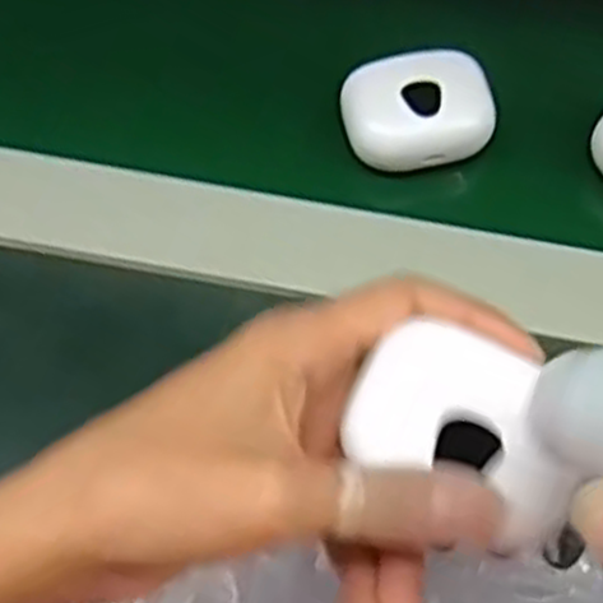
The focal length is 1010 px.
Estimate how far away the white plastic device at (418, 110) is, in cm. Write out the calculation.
Edge pixels: (339, 110), (497, 110)
True size ≈ 6.3 cm
Size in pixels = 497 - 339 = 158 px
Depth = focal length · true size / size in pixels = 1010 · 6.3 / 158 = 40.3 cm
